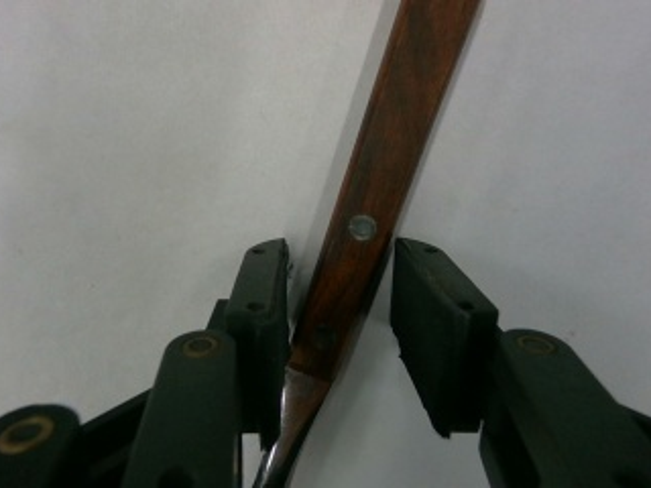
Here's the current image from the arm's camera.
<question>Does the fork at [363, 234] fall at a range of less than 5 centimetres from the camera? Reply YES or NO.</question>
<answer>NO.</answer>
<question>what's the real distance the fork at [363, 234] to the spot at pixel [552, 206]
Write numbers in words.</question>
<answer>Five centimetres.</answer>
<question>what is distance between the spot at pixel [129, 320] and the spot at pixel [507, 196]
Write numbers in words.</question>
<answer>Ten centimetres.</answer>
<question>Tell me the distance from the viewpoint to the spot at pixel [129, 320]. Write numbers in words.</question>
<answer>Eleven centimetres.</answer>
